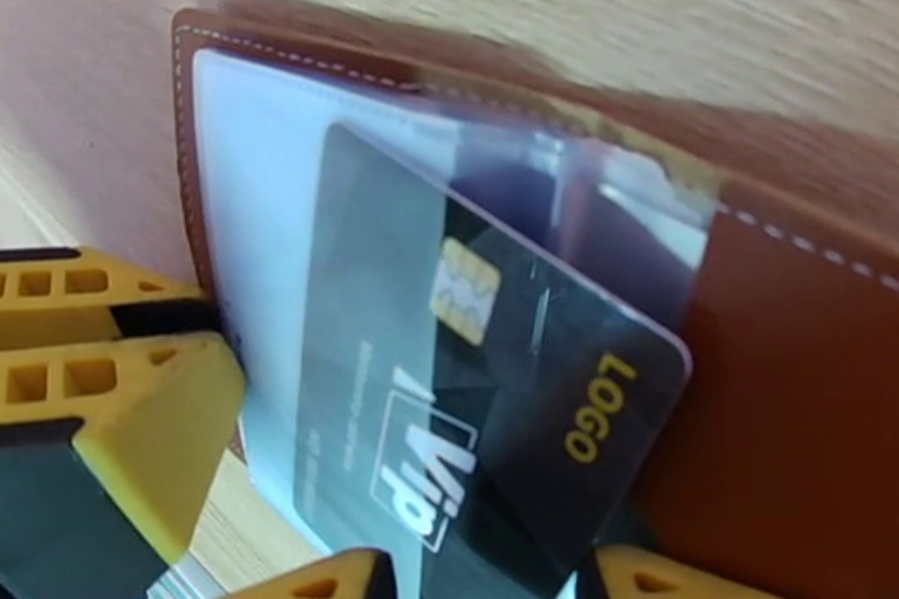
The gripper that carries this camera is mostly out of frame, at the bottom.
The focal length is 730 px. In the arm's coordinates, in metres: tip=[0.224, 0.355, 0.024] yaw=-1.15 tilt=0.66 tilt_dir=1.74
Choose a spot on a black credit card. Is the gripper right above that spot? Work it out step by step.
Black credit card: pixel (489, 397)
Where the gripper would land: (514, 558)
Gap right in the picture ≈ -0.005 m
Gap up in the picture ≈ 0.025 m
Picture right, in the arm's axes = (cos(yaw), sin(yaw)) = (cos(-1.15), sin(-1.15)) = (0.408, -0.913)
Picture up, in the arm's axes = (-sin(yaw), cos(yaw)) = (0.913, 0.408)
Move = gap right × picture right + gap up × picture up = -0.005 × (0.408, -0.913) + 0.025 × (0.913, 0.408) = (0.021, 0.015) m
Goal = tip + move = (0.224, 0.355) + (0.021, 0.015) = (0.245, 0.370) m
Length of the move = √(0.021² + 0.015²) = 0.026 m
Lined up (within 0.02 m)? 0.026 ≥ 0.02, so no
